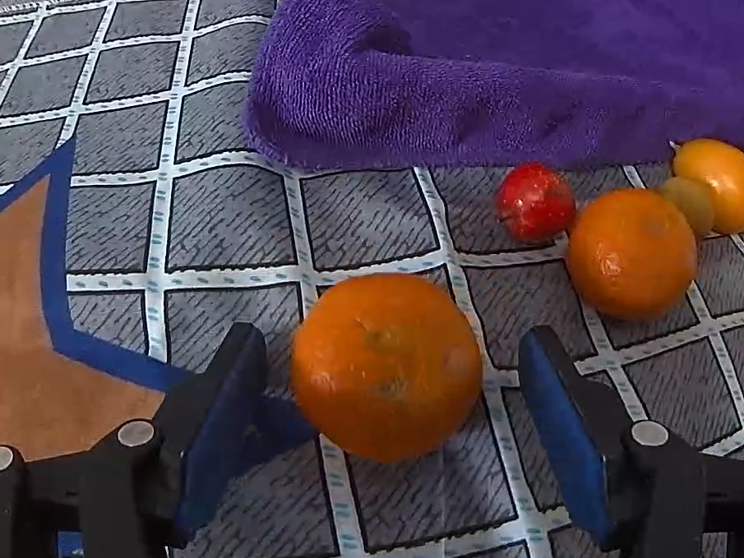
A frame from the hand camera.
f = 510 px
The small red fruit measures 0.024 m across.
The nearer to the camera, of the purple towel and the large orange, is the large orange.
The distance between the lens and the small red fruit is 0.143 m.
